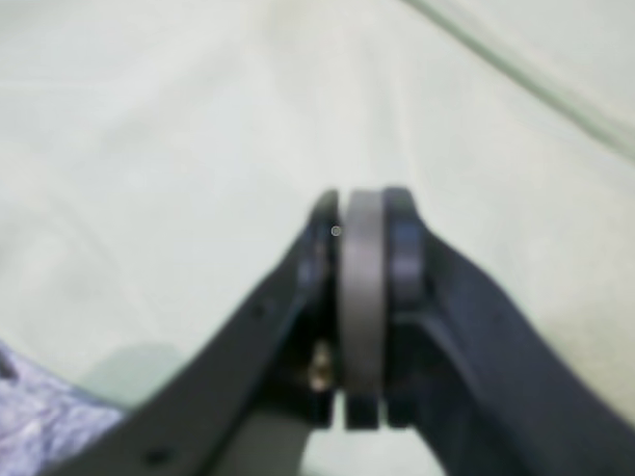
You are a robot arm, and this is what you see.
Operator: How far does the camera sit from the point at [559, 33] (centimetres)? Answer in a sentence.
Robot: Along the camera's viewing axis, the point at [559, 33] is 24.9 cm out.
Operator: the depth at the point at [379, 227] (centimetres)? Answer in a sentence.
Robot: Along the camera's viewing axis, the point at [379, 227] is 9.4 cm out.
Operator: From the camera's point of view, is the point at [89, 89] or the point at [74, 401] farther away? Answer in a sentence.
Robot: Of the point at [74, 401] and the point at [89, 89], the more distant from the viewpoint is the point at [89, 89].
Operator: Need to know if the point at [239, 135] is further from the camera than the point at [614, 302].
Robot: Yes.
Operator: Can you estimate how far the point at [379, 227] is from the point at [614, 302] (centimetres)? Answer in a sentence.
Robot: The point at [614, 302] and the point at [379, 227] sit about 14.4 cm from each other.
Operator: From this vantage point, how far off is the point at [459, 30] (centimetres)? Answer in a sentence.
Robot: The point at [459, 30] has a depth from the camera of 25.4 cm.
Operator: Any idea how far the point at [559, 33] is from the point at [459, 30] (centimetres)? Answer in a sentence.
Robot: The segment joining the point at [559, 33] and the point at [459, 30] has a length of 4.5 cm.
